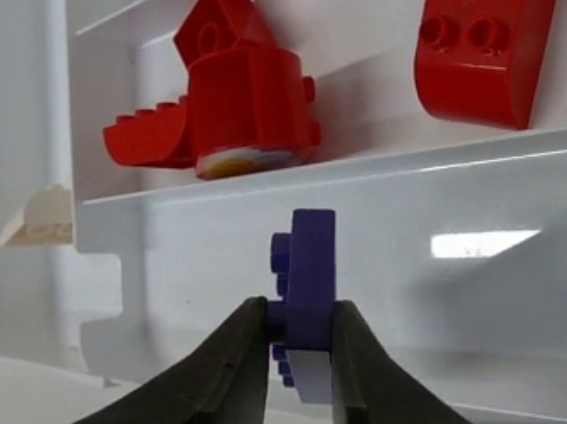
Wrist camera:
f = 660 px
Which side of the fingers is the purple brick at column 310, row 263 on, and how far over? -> Probably 0.1 inches right.
